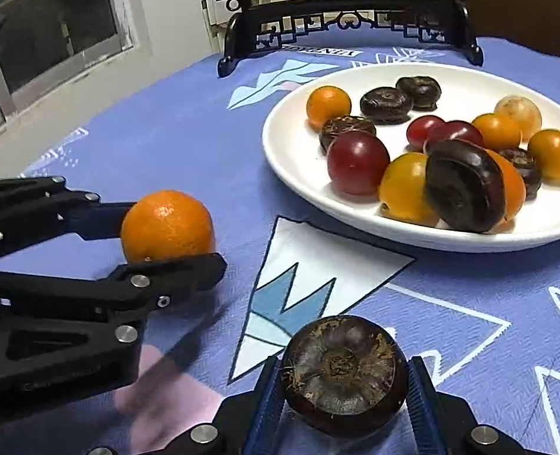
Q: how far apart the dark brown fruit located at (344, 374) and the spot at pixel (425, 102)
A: 10.5 in
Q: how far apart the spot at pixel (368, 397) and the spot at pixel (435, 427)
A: 1.1 in
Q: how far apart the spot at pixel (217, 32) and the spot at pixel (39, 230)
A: 61.4 in
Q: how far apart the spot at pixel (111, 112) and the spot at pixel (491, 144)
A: 19.5 in
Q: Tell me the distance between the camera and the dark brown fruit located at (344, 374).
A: 4.0 in
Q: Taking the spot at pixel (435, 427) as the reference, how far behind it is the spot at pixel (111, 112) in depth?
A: 16.3 in
